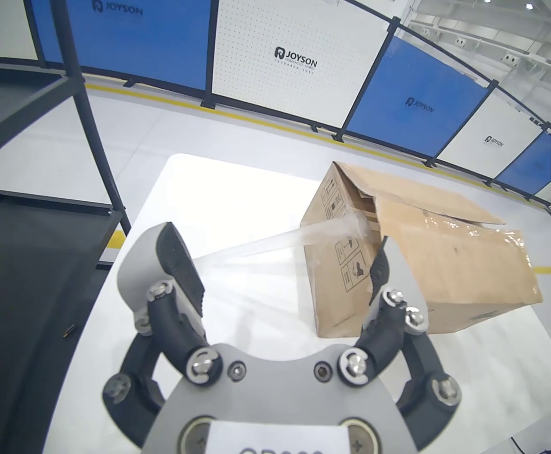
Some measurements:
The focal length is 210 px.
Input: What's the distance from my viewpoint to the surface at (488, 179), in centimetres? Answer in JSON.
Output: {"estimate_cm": 281.6}
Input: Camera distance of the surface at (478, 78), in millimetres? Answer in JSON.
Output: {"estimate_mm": 1868}
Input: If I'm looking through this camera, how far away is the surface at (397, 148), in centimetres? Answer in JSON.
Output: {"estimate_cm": 248.4}
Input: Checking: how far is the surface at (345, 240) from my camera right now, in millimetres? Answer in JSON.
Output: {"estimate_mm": 274}
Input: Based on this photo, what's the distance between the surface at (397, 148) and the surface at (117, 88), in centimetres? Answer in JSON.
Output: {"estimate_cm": 304.0}
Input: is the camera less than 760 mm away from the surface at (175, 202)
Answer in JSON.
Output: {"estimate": true}
